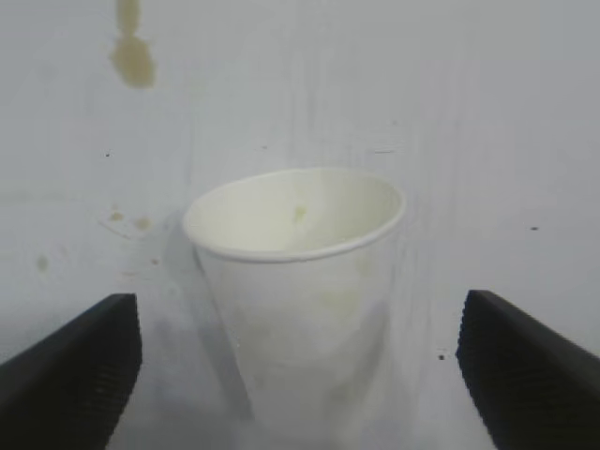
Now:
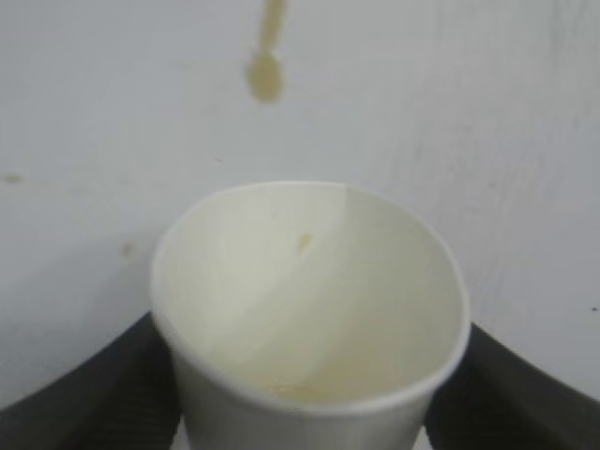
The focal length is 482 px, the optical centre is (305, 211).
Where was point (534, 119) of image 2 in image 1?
[428, 48]
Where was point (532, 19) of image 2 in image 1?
out of view
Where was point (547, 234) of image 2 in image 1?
[468, 166]
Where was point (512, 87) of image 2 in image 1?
[395, 18]
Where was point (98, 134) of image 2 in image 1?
out of view
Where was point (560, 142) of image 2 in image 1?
[461, 67]
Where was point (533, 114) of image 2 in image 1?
[425, 43]
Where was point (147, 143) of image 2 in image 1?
[29, 161]
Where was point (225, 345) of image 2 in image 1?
hidden
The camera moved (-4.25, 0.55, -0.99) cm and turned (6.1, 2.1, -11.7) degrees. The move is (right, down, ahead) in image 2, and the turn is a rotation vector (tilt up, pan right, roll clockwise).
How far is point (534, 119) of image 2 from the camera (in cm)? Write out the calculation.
Match in image 1: (428, 48)
Lens distortion: small
Corrected for the turn = (428, 48) rotated by (-6.1, -2.1, 11.7) degrees = (431, 130)
Parallax in x = 431 - 534 = -103 px
Pixels from centre = 431 - 305 = 126 px
Depth = (focal length · move right - pixels from centre · move ahead) / parallax = (482 · (-4.25) - 126 · (-0.99)) / (-103) = (-2048.5 - (-124.74)) / (-103) = -1923.76 / (-103) = 18.7 cm
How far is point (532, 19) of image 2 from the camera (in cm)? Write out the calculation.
Match in image 1: out of view, so can't triangulate
Depth ≈ 17.7 cm
